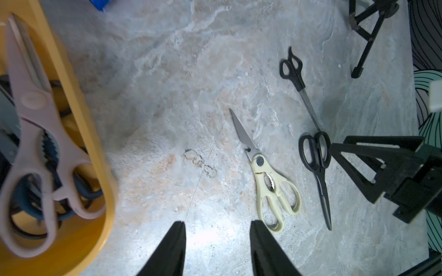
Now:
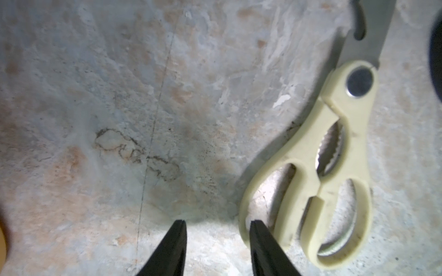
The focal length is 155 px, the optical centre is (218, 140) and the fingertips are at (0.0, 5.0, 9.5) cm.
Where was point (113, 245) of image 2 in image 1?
[174, 211]
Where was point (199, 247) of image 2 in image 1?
[218, 215]
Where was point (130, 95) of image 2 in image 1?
[204, 137]
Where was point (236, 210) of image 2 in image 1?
[237, 196]
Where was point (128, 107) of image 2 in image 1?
[202, 142]
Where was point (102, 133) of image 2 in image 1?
[187, 150]
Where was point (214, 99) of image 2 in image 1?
[235, 146]
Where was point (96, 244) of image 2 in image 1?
[165, 209]
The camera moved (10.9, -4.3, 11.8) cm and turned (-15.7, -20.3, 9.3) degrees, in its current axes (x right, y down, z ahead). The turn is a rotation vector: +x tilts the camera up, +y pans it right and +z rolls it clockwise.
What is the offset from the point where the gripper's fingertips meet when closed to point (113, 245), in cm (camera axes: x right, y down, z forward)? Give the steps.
In image 1: (174, 211)
Lens distortion: small
Without the rotation = (174, 211) rotated by (15.7, 20.3, -9.3) degrees = (239, 164)
Shift in x = 239 − 113 = 126 px
Pixels from centre = 239 − 218 = 21 px
Depth = (focal length × move right − pixels from centre × move ahead) ÷ shift = (155 × 10.9 − 21 × 11.8) ÷ 126 = (1689.5 − 247.8) ÷ 126 = 1441.7 ÷ 126 = 11.4 cm
Right of the camera ≈ -7.7 cm
Down from the camera ≈ 7.2 cm
Offset = (right, down, depth) − fingertips = (-7.7, 7.2, 11.4) − (0.0, 5.0, 9.5) = (-7.7, 2.2, 1.9) cm
Between the fingers? no
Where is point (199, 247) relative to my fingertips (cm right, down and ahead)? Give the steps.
In image 1: (218, 215)
Lens distortion: small
Without the rotation = (218, 215) rotated by (15.7, 20.3, -9.3) degrees = (282, 166)
Shift in x = 282 − 199 = 83 px
Pixels from centre = 282 − 218 = 64 px
Depth = (focal length × move right − pixels from centre × move ahead) ÷ shift = (155 × 10.9 − 64 × 11.8) ÷ 83 = (1689.5 − 755.2) ÷ 83 = 934.3 ÷ 83 = 11.3 cm
Right of the camera ≈ -1.3 cm
Down from the camera ≈ 7.3 cm
Offset = (right, down, depth) − fingertips = (-1.3, 7.3, 11.3) − (0.0, 5.0, 9.5) = (-1.3, 2.3, 1.8) cm
Between the fingers? no
